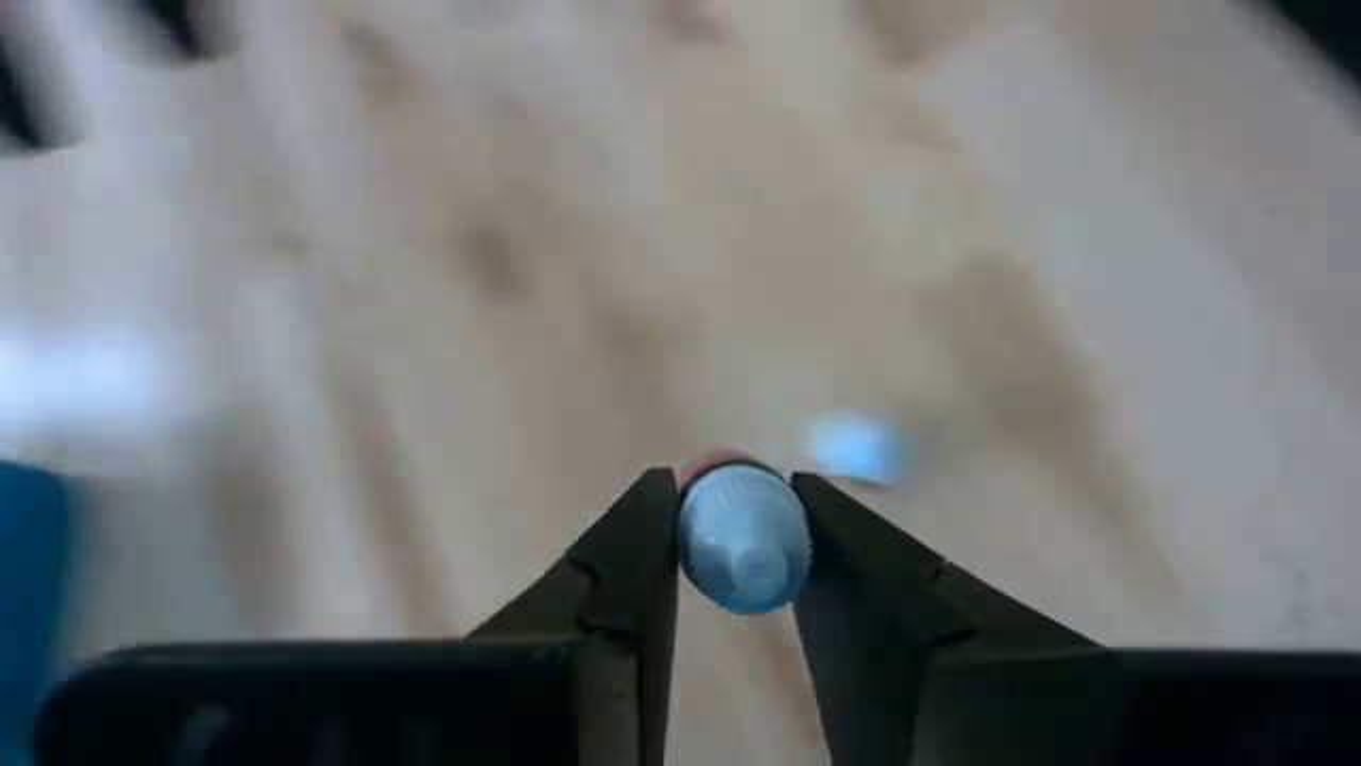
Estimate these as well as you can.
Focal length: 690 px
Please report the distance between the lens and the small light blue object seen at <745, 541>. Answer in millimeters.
83
